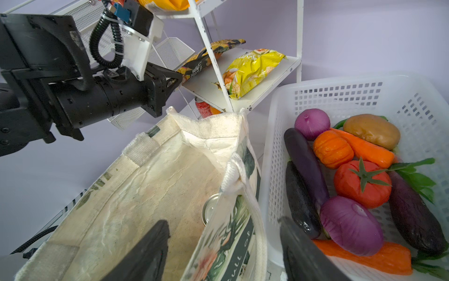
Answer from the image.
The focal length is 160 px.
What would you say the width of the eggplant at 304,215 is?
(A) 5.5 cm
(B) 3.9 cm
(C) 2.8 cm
B
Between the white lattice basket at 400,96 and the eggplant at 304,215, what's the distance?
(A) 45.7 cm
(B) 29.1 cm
B
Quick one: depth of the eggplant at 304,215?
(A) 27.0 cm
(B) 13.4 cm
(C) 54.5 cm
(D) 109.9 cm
A
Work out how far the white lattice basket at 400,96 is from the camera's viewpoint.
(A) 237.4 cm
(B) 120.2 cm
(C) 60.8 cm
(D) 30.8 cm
D
